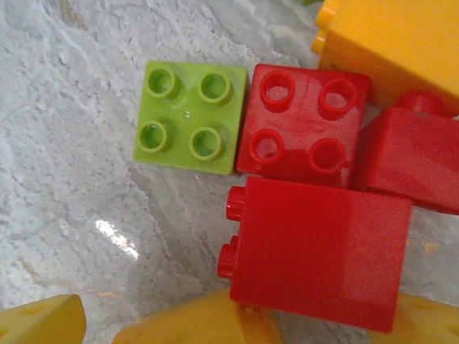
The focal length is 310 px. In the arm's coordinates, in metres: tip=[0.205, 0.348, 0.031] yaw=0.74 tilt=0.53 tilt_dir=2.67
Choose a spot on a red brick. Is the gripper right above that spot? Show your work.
Red brick: pixel (320, 254)
Where the gripper would land: (224, 307)
Gap right in the image ≈ 0.026 m
Gap up in the image ≈ 0.018 m
Image right, in the arm's axes = (cos(yaw), sin(yaw)) = (cos(0.74), sin(0.74)) = (0.738, 0.674)
Image up, in the arm's axes = (-sin(yaw), cos(yaw)) = (-0.674, 0.738)
Move = gap right × image right + gap up × image up = 0.026 × (0.738, 0.674) + 0.018 × (-0.674, 0.738) = (0.007, 0.031) m
Target = tip + move = (0.205, 0.348) + (0.007, 0.031) = (0.212, 0.379) m
Distance to move = √(0.007² + 0.031²) = 0.032 m
Lined up (within 0.02 m)? 0.032 ≥ 0.02, so no
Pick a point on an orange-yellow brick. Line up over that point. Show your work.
Orange-yellow brick: pixel (400, 49)
Where the gripper would land: (224, 307)
Gap right in the image ≈ 0.046 m
Gap up in the image ≈ 0.065 m
Image right, in the arm's axes = (cos(yaw), sin(yaw)) = (cos(0.74), sin(0.74)) = (0.738, 0.674)
Image up, in the arm's axes = (-sin(yaw), cos(yaw)) = (-0.674, 0.738)
Move = gap right × image right + gap up × image up = 0.046 × (0.738, 0.674) + 0.065 × (-0.674, 0.738) = (-0.010, 0.079) m
Target = tip + move = (0.205, 0.348) + (-0.010, 0.079) = (0.195, 0.427) m
Distance to move = √((-0.010)² + 0.079²) = 0.080 m
Lined up to begin with (within 0.02 m)? 0.080 ≥ 0.02, so no
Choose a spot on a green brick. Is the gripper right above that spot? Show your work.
Green brick: pixel (191, 117)
Where the gripper would land: (224, 307)
Gap right in the image ≈ -0.007 m
Gap up in the image ≈ 0.056 m
Image right, in the arm's axes = (cos(yaw), sin(yaw)) = (cos(0.74), sin(0.74)) = (0.738, 0.674)
Image up, in the arm's axes = (-sin(yaw), cos(yaw)) = (-0.674, 0.738)
Move = gap right × image right + gap up × image up = -0.007 × (0.738, 0.674) + 0.056 × (-0.674, 0.738) = (-0.043, 0.037) m
Target = tip + move = (0.205, 0.348) + (-0.043, 0.037) = (0.162, 0.385) m
Distance to move = √((-0.043)² + 0.037²) = 0.057 m
Lined up (within 0.02 m)? 0.057 ≥ 0.02, so no
